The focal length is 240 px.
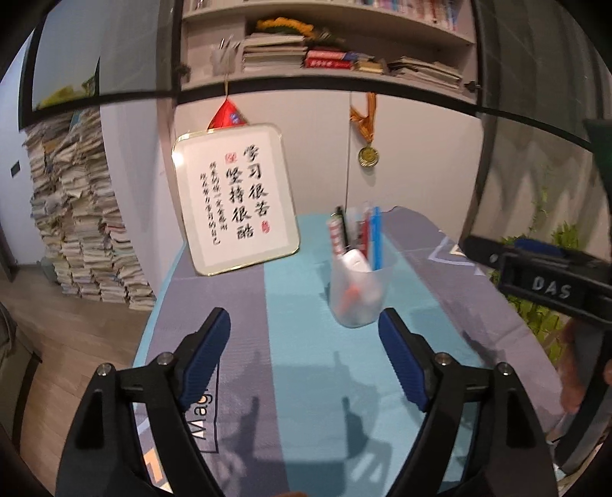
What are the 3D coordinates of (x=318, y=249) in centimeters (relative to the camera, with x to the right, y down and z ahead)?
(2.0, -0.1, 42.9)

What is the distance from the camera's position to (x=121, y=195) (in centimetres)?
56.3

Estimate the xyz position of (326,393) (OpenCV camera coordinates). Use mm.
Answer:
(20, 149, 209)

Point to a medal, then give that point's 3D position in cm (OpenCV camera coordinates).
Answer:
[368, 154], at (17.9, -28.0, 63.6)

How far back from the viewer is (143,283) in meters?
0.865

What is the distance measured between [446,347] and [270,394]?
220mm

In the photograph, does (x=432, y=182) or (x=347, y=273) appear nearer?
(x=347, y=273)

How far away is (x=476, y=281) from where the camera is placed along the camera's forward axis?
34.0 cm

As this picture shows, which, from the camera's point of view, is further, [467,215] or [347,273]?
[467,215]

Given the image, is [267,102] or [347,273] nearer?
[347,273]

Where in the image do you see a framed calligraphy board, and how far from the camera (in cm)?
[237, 199], 36.6 cm

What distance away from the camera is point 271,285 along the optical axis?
35.1 centimetres

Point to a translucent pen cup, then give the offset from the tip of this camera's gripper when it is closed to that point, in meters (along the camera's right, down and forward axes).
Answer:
(357, 296), offset (0.057, 0.018, 0.127)

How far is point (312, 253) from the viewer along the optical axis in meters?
0.419

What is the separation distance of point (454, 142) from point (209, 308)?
858mm

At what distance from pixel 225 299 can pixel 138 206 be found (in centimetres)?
53.7

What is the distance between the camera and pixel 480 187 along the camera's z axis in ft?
2.426

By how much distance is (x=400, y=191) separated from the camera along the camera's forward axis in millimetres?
728

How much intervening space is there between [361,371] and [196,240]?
1.000ft

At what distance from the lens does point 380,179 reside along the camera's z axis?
0.700 metres
